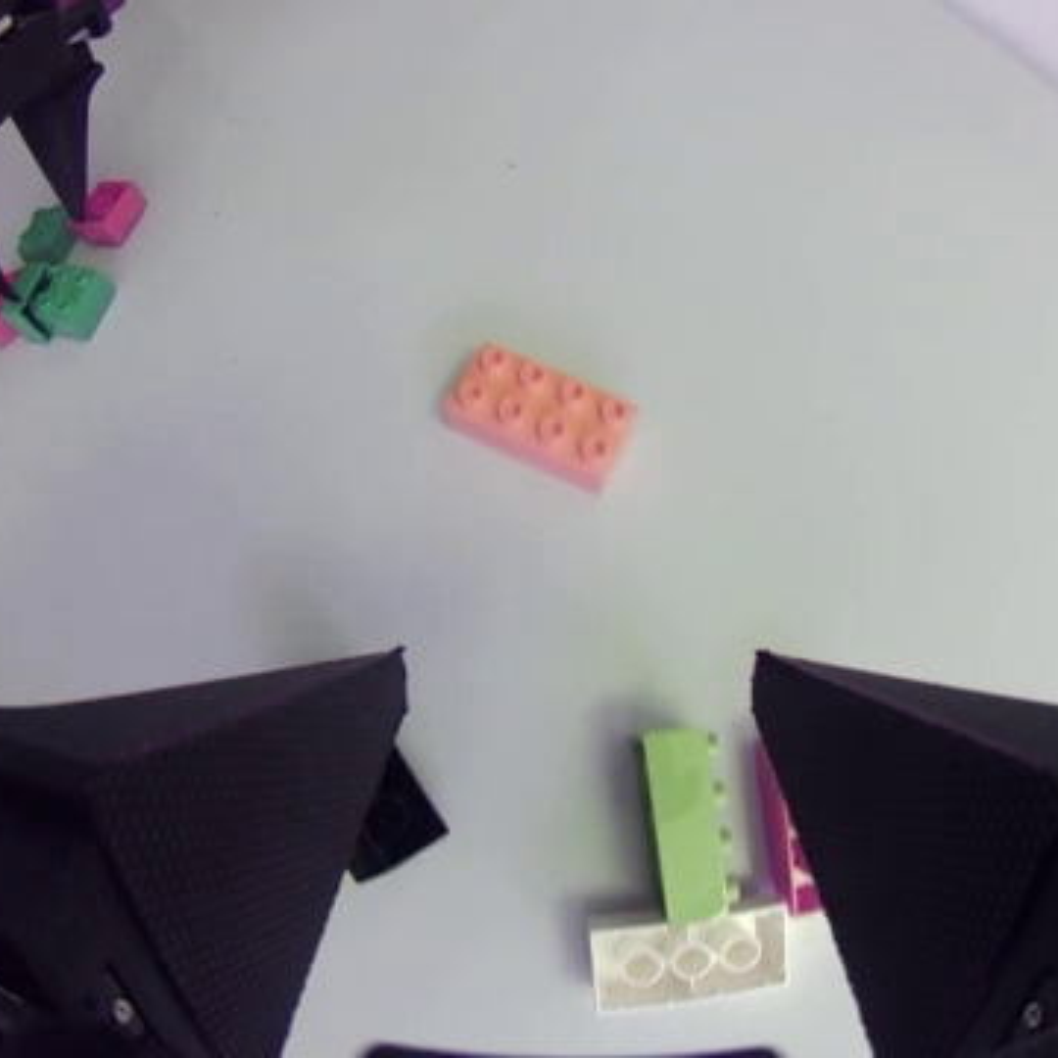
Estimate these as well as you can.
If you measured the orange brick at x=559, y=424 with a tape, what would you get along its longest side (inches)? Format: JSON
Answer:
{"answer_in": 2.5}
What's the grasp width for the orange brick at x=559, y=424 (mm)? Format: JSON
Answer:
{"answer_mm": 33}
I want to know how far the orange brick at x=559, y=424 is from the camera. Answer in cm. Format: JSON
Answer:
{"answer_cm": 22.9}
